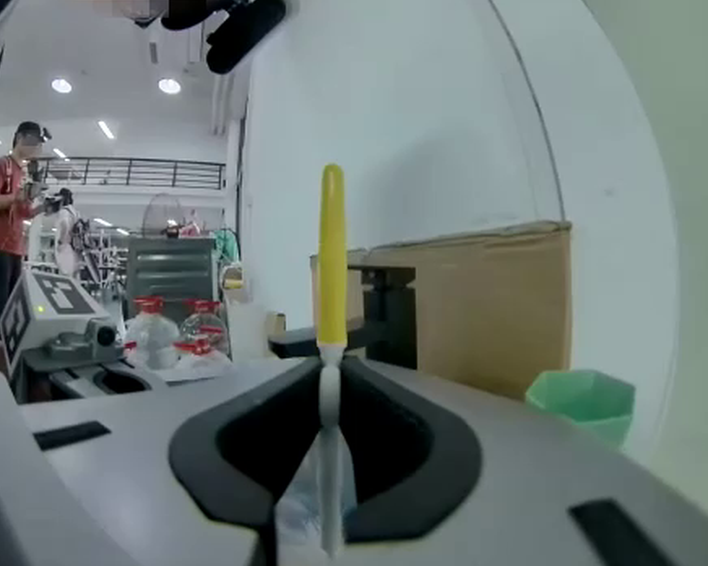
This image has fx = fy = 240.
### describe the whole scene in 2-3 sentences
A black gripper is holding a slim yellow and white tool upright above a grey table, with a green faceted container on the right and a brown cardboard piece against the white wall. On the left are clear plastic bottles with red caps and a white device with black-and-white markers on it. Further back, a person in a red top and cap stands in a bright room with a railed upper level.

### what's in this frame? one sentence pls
A black two-fingered gripper holds a thin upright tool with a yellow upper part over a light grey tabletop in a lab-like room.

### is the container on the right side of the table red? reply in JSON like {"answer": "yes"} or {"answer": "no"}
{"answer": "no"}

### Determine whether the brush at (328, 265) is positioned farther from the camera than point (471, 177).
No

